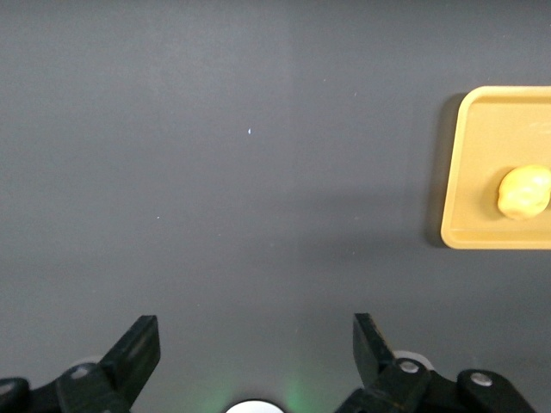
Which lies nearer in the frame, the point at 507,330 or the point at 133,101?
the point at 133,101

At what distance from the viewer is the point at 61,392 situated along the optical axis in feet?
0.316

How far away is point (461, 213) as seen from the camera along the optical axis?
22.77 inches

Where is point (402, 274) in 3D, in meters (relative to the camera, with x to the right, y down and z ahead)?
(0.229, 0.119, 0.612)

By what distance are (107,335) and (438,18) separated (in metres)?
0.800

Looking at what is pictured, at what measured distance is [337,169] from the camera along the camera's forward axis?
560mm

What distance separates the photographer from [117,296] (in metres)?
0.623

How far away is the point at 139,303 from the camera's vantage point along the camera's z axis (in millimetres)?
626

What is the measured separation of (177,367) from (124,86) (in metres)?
0.533

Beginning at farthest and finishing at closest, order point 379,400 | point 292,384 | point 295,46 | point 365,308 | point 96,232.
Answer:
point 292,384, point 365,308, point 96,232, point 295,46, point 379,400

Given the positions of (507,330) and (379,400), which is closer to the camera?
(379,400)

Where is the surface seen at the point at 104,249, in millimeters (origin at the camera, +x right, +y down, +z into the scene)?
(-313, 72, 598)

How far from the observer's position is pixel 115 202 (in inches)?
22.62

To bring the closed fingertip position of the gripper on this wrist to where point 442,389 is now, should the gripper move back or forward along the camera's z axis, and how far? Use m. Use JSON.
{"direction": "back", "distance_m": 0.063}

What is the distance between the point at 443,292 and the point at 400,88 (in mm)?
379

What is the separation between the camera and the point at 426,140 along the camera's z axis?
0.549m

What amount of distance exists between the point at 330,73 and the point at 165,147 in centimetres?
29.1

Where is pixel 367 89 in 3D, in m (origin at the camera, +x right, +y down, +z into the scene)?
(0.141, -0.191, 0.527)

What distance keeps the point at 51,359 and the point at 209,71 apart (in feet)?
2.081

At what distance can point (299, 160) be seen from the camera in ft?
1.825

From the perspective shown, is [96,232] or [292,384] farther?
[292,384]

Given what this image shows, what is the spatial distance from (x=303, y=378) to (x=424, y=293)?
29.2 cm

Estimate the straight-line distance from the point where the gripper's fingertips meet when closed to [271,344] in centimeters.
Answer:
52.6

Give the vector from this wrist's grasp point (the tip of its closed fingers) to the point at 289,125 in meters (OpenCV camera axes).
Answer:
(0.029, -0.200, 0.377)

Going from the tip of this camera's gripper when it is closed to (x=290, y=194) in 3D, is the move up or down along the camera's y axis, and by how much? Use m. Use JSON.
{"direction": "up", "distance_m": 0.090}

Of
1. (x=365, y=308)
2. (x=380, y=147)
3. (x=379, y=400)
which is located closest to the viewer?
(x=379, y=400)

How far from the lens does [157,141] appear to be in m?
0.548
